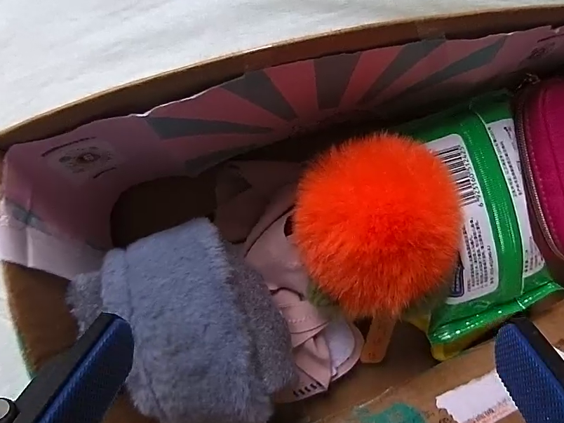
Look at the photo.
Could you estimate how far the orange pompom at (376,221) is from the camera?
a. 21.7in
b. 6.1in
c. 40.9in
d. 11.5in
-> b. 6.1in
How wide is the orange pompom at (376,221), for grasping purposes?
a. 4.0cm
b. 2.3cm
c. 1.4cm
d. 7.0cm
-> d. 7.0cm
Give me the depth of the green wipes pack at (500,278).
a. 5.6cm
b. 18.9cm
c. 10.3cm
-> b. 18.9cm
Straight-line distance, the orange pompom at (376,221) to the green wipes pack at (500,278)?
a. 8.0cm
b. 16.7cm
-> a. 8.0cm
